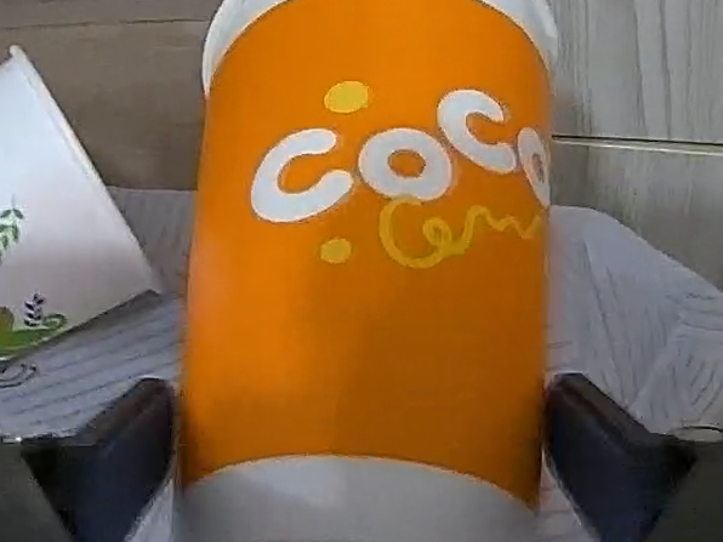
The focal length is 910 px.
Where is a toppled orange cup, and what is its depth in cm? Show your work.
Location: (368, 249)
Edges: (186, 281), (547, 292)
Apparent size = √((547 - 186)² + (292 - 281)²) = 361 px
Real size ≈ 6.2 cm
Depth = focal length × real size / apparent size = 910 × 6.2 / 361 = 15.6 cm
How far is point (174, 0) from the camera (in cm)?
54.3
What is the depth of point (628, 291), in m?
0.24
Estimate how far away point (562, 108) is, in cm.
43.8
